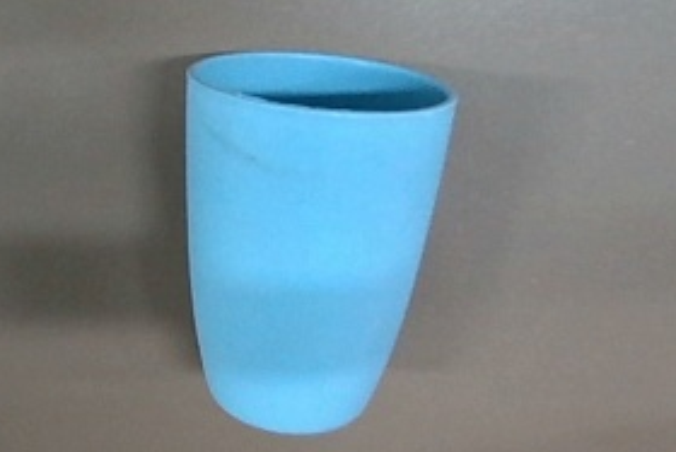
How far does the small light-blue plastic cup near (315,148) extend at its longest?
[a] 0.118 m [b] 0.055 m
a

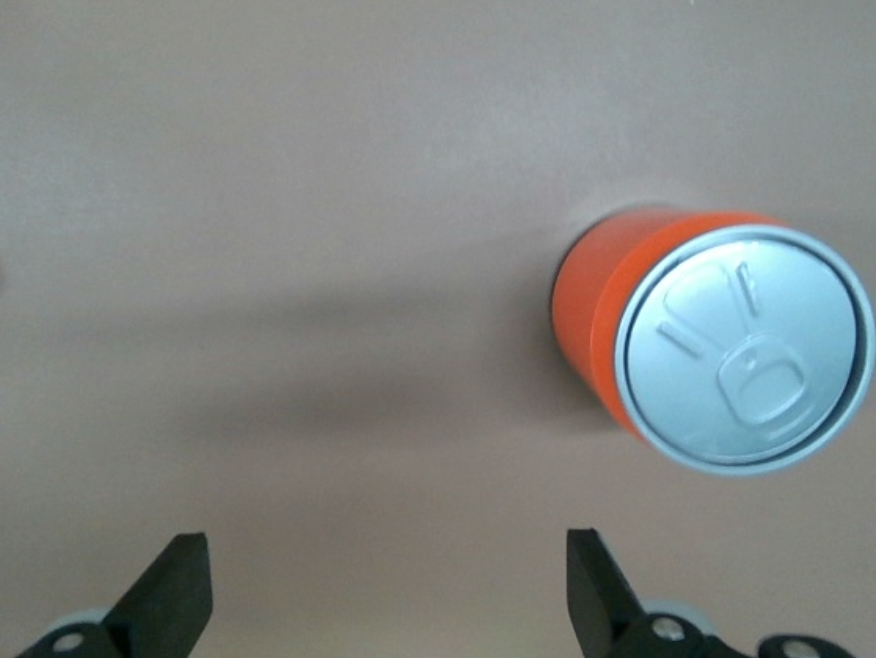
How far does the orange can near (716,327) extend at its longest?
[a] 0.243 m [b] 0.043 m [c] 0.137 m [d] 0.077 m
a

